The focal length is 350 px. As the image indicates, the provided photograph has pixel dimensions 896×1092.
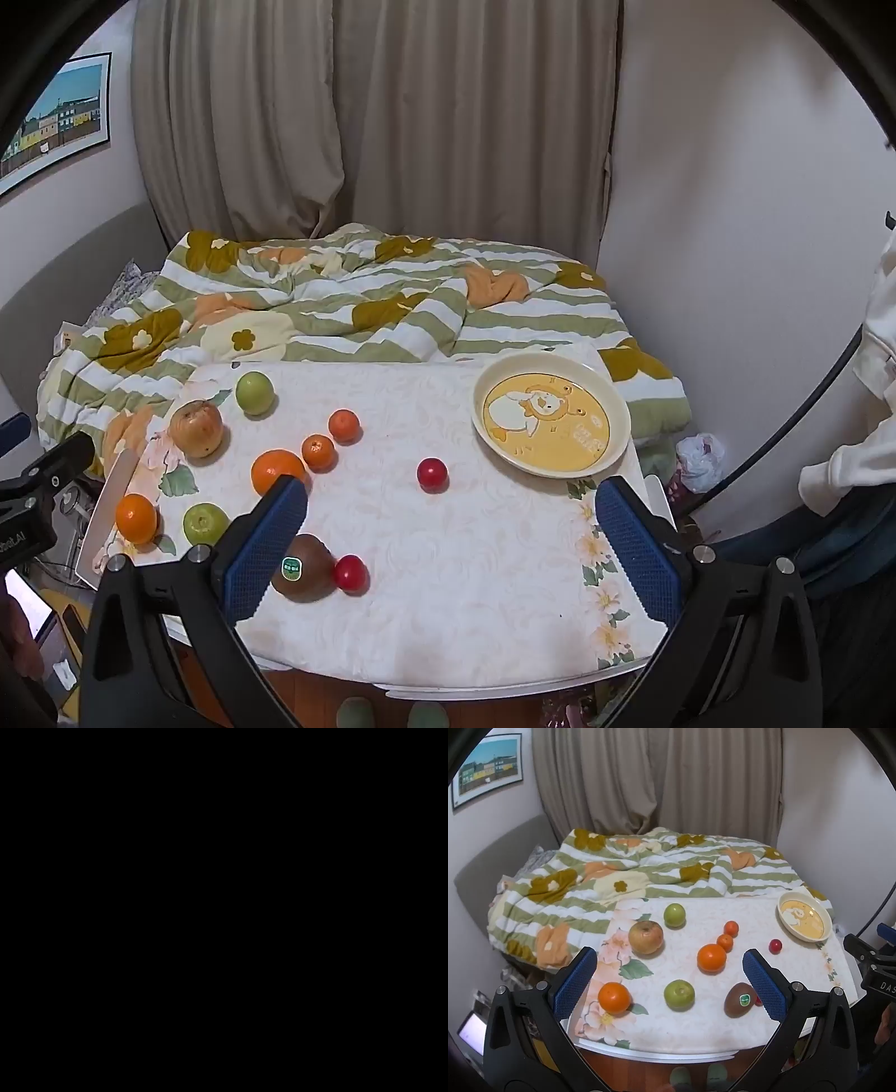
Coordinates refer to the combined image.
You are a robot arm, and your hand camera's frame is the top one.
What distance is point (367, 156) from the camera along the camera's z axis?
3.788 feet

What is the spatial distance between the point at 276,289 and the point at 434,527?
946mm

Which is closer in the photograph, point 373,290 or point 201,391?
point 201,391

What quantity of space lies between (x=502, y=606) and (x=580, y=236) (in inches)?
59.94

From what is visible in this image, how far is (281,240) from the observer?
4.274 ft

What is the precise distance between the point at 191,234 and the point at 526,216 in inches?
55.36

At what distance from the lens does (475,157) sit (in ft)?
3.87

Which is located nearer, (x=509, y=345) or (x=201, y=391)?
(x=201, y=391)

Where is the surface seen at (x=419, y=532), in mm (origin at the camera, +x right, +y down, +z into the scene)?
(-28, 144, 308)

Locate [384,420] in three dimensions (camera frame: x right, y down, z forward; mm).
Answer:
(-79, 46, 409)

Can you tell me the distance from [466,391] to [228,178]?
1442mm

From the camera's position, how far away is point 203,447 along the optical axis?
1.063ft

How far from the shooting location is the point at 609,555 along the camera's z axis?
28.5cm

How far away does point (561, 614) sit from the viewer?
246 millimetres

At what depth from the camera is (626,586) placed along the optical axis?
25.9 cm

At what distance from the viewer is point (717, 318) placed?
2.218ft

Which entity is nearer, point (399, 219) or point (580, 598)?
point (580, 598)
